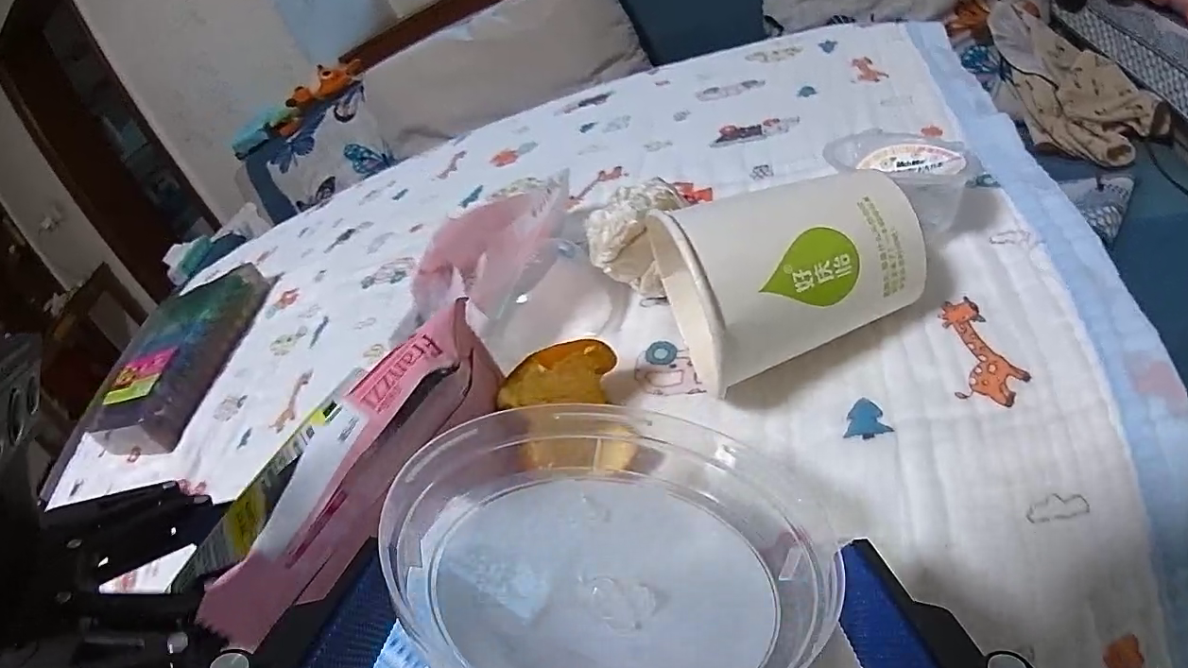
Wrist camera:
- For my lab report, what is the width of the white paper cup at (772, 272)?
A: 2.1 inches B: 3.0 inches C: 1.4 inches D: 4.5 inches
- A
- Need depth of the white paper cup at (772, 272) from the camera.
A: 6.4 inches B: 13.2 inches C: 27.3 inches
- A
